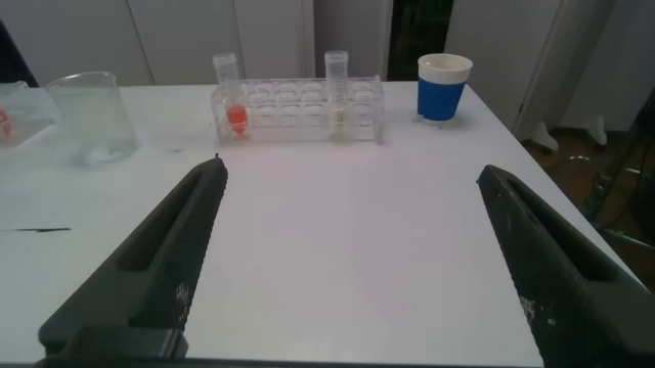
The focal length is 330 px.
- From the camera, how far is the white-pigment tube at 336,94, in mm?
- ~457 mm.
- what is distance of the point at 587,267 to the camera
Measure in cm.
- ~8.2 cm.
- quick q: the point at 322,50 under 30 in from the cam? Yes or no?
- No.
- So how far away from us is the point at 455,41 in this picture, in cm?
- ~144.7 cm.
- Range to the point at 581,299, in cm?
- ~7.3 cm.
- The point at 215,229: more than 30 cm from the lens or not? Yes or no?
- Yes.
